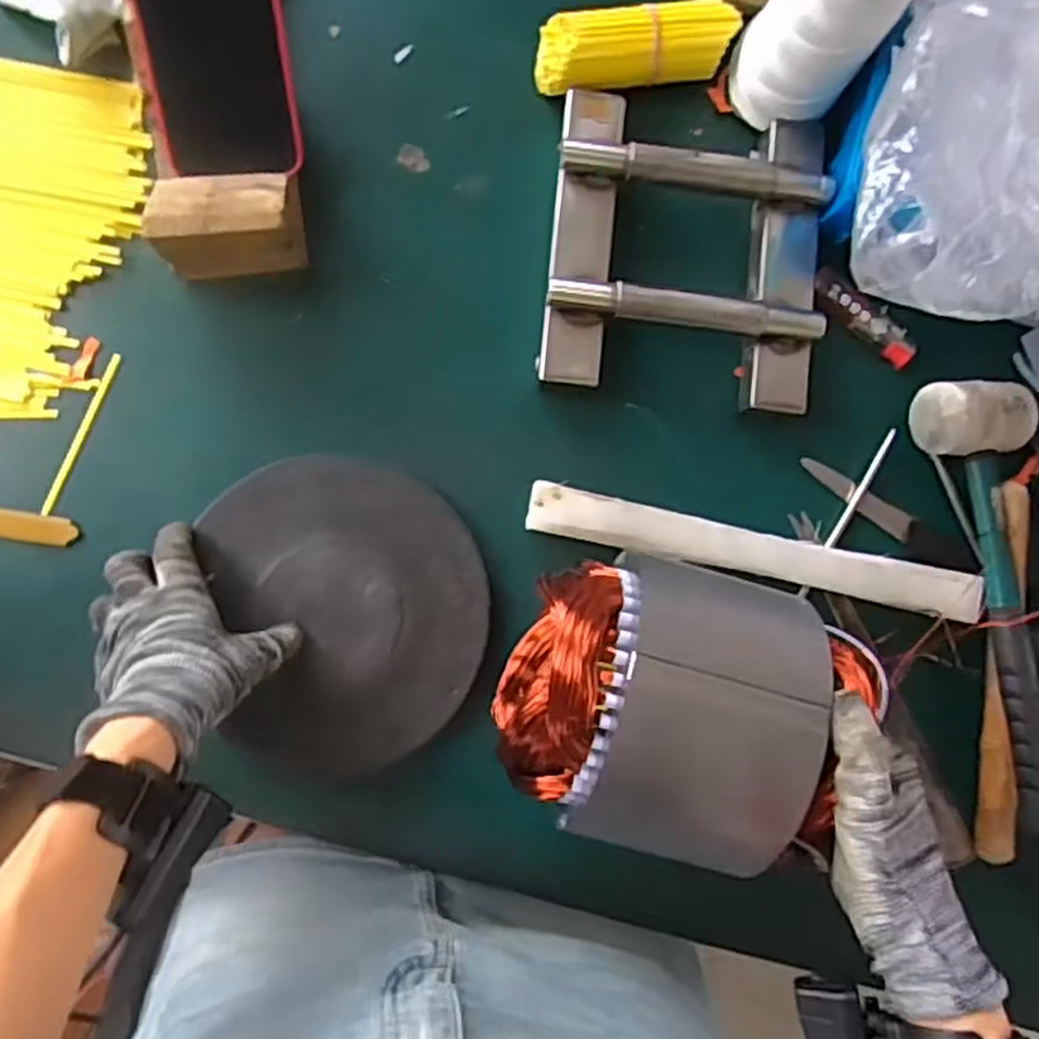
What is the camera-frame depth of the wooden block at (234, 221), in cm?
50.2
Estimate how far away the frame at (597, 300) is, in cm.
53.5
